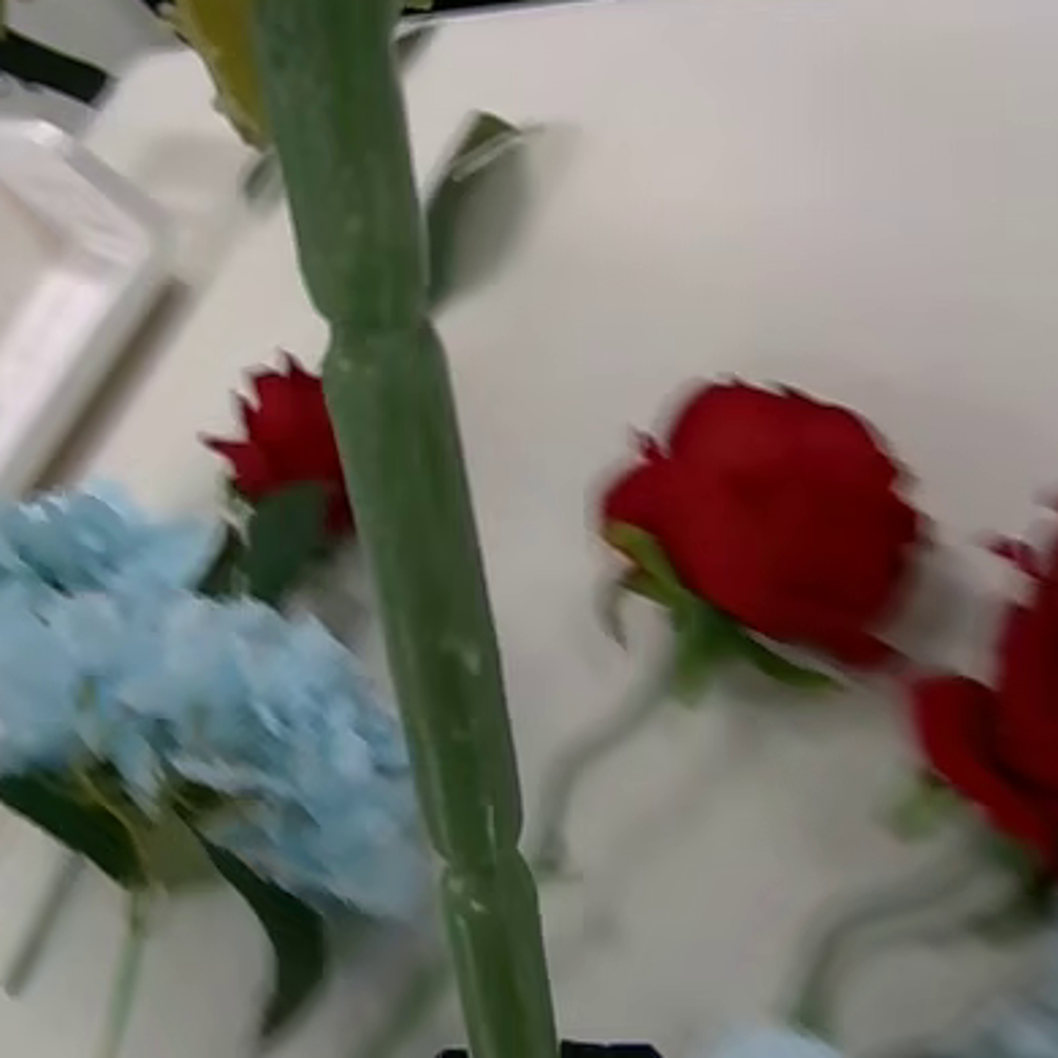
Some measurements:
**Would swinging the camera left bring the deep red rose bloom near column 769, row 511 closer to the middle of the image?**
no

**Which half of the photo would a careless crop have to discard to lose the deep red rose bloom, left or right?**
right

